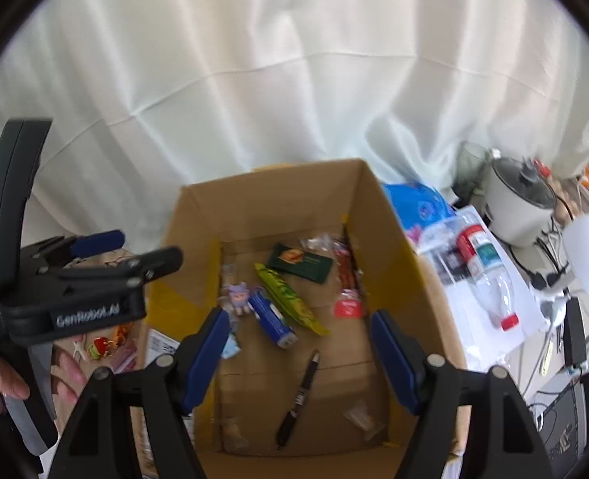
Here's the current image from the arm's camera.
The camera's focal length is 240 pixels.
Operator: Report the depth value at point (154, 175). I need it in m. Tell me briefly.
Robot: The distance from the camera to point (154, 175) is 0.312m.
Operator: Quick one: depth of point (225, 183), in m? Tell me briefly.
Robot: The z-distance from the camera to point (225, 183) is 0.309m.
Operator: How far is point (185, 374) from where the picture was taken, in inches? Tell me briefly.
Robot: From the lens, point (185, 374) is about 2.7in away.
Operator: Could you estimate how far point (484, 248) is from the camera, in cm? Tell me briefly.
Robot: Point (484, 248) is at a depth of 31.4cm.
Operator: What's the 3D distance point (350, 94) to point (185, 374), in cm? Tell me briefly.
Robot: A straight line from point (350, 94) to point (185, 374) would be 37.0cm long.
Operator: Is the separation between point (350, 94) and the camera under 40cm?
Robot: Yep
